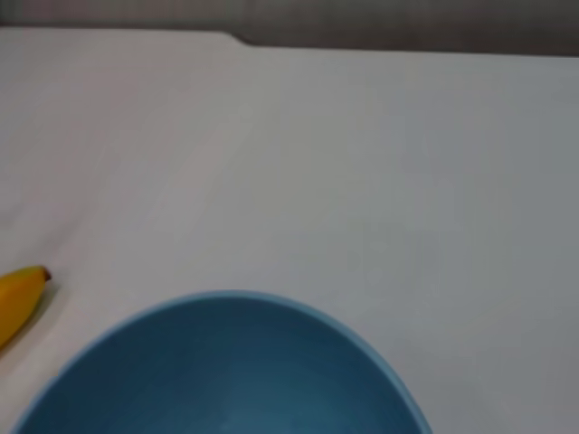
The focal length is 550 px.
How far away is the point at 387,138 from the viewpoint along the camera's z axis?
42.1cm

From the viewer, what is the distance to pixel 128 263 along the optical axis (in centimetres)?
38.5

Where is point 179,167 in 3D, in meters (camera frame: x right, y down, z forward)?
(-0.096, -0.042, 0.451)

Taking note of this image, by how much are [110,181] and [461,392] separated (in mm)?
322

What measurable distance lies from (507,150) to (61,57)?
514 mm

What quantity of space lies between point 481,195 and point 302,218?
0.392 feet

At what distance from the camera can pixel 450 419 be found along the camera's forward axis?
26.5 centimetres

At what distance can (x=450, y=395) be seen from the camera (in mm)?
273

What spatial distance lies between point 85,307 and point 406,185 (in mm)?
231

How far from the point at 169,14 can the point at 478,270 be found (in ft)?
1.56

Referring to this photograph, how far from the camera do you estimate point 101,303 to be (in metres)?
0.36

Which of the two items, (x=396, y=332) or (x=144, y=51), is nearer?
(x=396, y=332)

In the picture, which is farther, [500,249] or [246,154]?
[246,154]

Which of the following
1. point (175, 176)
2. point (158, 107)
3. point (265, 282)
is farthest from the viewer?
point (158, 107)

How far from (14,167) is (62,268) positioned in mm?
163

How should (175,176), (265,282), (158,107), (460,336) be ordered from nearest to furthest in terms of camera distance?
(460,336) → (265,282) → (175,176) → (158,107)

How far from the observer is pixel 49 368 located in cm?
33.6

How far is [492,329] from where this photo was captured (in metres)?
0.29

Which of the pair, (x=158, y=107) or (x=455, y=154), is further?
(x=158, y=107)

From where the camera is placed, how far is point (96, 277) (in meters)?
0.38

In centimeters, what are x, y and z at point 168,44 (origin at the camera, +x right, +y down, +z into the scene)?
(-14.0, -19.2, 60.9)

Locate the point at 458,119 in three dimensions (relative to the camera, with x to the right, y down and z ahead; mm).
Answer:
(124, -75, 419)

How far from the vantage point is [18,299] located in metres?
0.35
